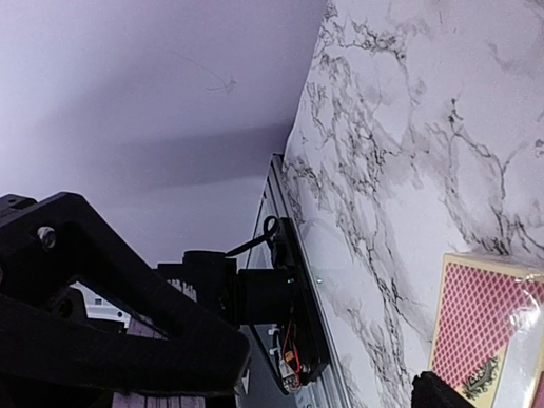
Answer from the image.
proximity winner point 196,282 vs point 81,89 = Point 196,282
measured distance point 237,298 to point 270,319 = 4.4 cm
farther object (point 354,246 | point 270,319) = Point 270,319
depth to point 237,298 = 36.5 cm
